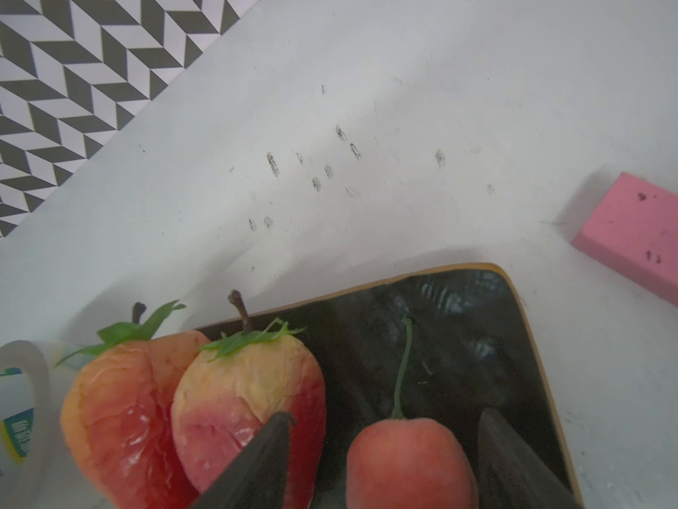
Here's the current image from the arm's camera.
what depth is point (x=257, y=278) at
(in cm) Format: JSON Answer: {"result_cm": 18.2}
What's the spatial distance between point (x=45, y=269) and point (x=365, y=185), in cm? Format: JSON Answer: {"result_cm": 34.0}
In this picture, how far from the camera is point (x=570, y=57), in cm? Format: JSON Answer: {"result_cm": 13.2}
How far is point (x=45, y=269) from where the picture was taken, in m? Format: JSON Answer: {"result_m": 0.308}
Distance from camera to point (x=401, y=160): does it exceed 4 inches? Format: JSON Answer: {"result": true}
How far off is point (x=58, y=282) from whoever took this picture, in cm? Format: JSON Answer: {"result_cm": 29.0}
